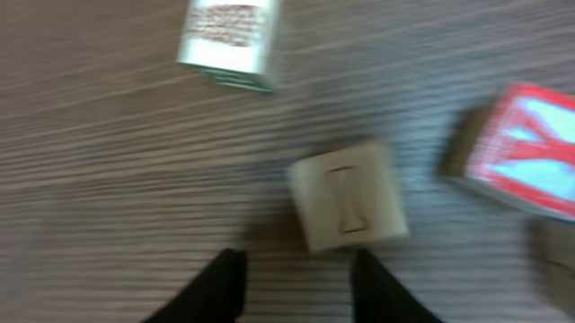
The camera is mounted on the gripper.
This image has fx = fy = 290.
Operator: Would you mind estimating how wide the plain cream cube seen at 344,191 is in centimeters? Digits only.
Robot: 3.1
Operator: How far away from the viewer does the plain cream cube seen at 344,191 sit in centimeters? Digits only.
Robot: 9.1
